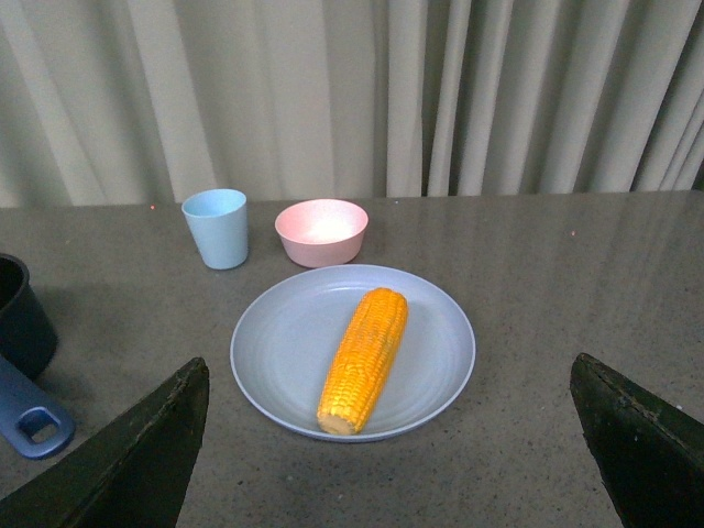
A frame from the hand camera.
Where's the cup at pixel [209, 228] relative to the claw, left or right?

Hmm, left.

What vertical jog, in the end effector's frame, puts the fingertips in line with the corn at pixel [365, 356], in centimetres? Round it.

For the arm to point straight at the corn at pixel [365, 356], its up/down shift in the tool frame is 17 cm down.

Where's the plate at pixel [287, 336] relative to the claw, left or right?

Hmm, left.

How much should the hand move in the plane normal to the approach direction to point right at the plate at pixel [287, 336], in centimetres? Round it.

Shift 7 cm to the left and 21 cm down.

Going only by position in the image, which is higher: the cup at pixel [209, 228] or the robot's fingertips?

In the image, the cup at pixel [209, 228] appears higher than the robot's fingertips.

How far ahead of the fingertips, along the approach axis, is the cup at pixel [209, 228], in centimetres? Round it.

Approximately 38 cm.

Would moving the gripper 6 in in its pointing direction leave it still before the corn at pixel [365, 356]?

yes

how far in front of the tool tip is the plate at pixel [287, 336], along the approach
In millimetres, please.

267 mm or so.

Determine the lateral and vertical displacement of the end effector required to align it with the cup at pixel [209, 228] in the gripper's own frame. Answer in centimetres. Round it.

To center the cup at pixel [209, 228] on the tool axis, the gripper moves 17 cm to the left and 14 cm down.

